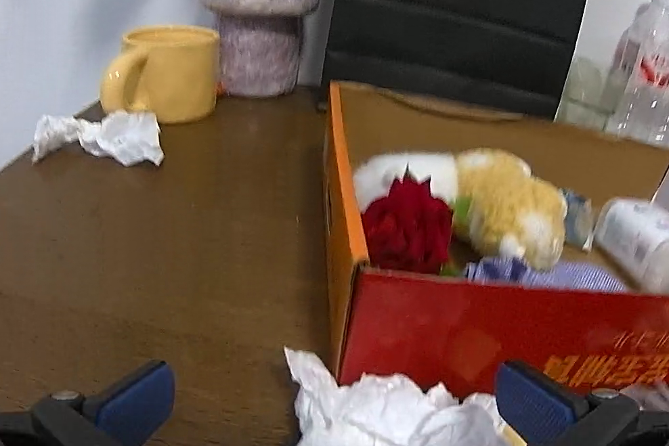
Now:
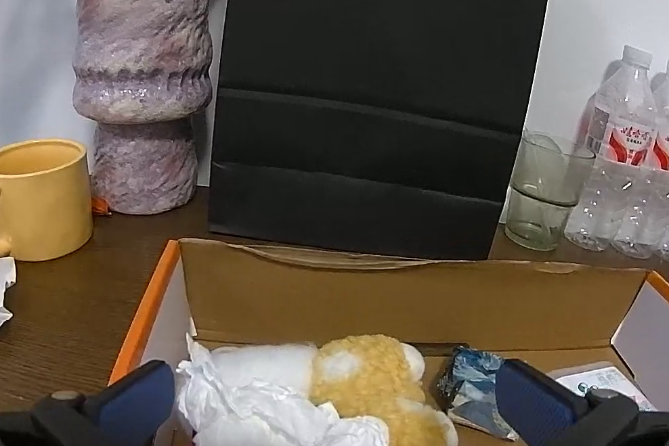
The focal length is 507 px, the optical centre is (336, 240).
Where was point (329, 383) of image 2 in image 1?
[473, 170]
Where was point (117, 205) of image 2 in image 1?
[232, 87]
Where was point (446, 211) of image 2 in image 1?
[514, 104]
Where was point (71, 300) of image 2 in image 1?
[214, 147]
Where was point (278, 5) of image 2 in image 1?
out of view
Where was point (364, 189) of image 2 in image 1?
[450, 81]
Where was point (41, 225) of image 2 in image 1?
[178, 91]
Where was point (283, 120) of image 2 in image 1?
[388, 20]
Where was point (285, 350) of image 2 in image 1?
[433, 155]
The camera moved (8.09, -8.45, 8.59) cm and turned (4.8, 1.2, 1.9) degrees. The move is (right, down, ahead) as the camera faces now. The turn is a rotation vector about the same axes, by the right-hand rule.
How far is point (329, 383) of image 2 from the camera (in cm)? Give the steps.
Match in image 1: (473, 170)
Lens distortion: small
With the camera's turn undone = (473, 170) rotated by (-4.8, -1.2, -1.9) degrees = (459, 209)
Parallax in y = 209 - 383 = -174 px
Pixels from centre = 209 - 240 = -31 px
Depth = (focal length × move down - pixels from centre × move ahead) / parallax = (507 × (-8.45) - (-31) × 8.59) / (-174) = (-4284.15 - (-266.29)) / (-174) = -4017.86 / (-174) = 23.1 cm
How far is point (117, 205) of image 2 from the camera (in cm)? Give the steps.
Match in image 1: (232, 87)
Lens distortion: too large to triangulate
Depth ≈ 45.6 cm
